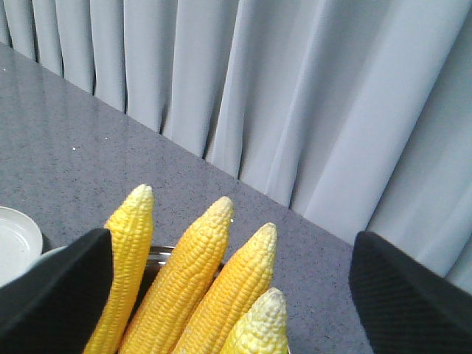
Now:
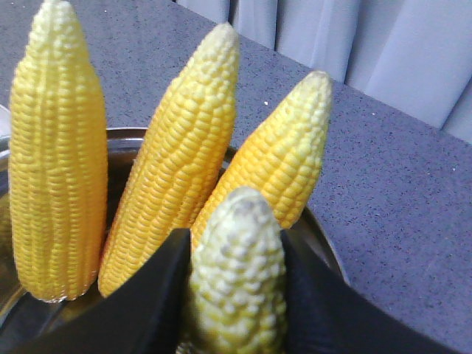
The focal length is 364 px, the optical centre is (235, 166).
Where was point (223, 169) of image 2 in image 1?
[215, 276]
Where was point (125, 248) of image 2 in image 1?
[147, 329]
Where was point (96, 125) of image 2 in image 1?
[147, 249]
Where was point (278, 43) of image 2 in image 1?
[241, 173]
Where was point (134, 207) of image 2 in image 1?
[159, 300]
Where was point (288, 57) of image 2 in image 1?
[248, 184]
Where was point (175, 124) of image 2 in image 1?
[194, 249]
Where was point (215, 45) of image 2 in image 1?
[221, 208]
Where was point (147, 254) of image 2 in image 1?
[162, 333]
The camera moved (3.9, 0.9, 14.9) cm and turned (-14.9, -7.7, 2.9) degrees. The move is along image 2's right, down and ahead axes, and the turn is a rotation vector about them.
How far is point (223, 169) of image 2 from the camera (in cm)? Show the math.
Match in image 1: (215, 276)
Lens distortion: small
Corrected for the turn = (215, 276) rotated by (14.9, 7.7, -2.9) degrees = (267, 178)
Parallax in x = 267 - 223 = 44 px
Pixels from centre = 267 - 235 = 32 px
Depth = (focal length * move right - pixels from centre * move ahead) / parallax = (364 * 3.9 - 32 * 14.9) / 44 = (1419.6 - 476.8) / 44 = 942.8 / 44 = 21.4 cm
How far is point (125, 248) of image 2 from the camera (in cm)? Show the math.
Match in image 1: (147, 329)
Lens distortion: small
Corrected for the turn = (147, 329) rotated by (14.9, 7.7, -2.9) degrees = (208, 225)
Parallax in x = 208 - 125 = 83 px
Pixels from centre = 208 - 235 = -27 px
Depth = (focal length * move right - pixels from centre * move ahead) / parallax = (364 * 3.9 - (-27) * 14.9) / 83 = (1419.6 - (-402.3)) / 83 = 1821.9 / 83 = 22.0 cm
